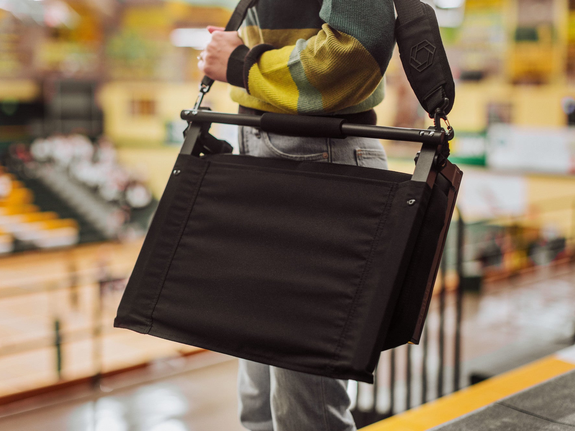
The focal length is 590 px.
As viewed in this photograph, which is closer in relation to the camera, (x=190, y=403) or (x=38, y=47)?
(x=190, y=403)

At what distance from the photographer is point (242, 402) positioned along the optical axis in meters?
1.23

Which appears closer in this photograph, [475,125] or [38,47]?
[475,125]

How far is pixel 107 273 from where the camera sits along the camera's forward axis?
21.5 feet

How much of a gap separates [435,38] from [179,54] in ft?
55.4

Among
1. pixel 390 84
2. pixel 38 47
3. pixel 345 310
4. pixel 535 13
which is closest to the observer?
pixel 345 310

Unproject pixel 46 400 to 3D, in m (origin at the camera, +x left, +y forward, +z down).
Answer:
(1.42, 3.49, 1.09)

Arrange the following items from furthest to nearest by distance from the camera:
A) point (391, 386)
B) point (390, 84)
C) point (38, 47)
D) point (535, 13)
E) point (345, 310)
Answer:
point (38, 47) > point (390, 84) > point (535, 13) > point (391, 386) > point (345, 310)

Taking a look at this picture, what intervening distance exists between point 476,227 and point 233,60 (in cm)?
1068

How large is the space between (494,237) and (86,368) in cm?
722

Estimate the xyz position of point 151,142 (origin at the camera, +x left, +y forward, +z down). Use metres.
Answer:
(4.04, 17.59, -2.15)

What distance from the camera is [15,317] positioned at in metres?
8.90

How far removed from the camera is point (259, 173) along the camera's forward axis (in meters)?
1.04

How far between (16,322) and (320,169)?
8.96 meters

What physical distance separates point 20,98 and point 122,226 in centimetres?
572

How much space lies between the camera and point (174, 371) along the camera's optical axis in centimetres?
380

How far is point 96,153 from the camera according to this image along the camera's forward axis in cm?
1750

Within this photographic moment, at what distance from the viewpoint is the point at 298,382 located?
105 cm

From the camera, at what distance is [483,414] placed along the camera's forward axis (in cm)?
148

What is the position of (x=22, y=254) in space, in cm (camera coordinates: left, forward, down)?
(602, 1349, 89)

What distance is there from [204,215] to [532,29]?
417 inches

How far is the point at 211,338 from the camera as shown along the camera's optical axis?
99 centimetres

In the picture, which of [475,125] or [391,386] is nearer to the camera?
[391,386]
